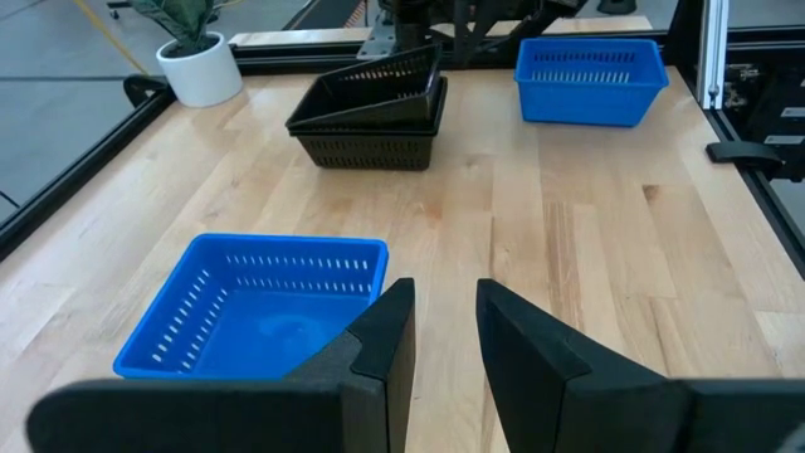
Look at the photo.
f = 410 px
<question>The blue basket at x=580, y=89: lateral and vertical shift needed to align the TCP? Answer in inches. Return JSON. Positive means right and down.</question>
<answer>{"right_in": 7.0, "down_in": -1.9}</answer>
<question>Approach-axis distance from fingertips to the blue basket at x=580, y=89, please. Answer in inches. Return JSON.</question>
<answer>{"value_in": 14.5}</answer>
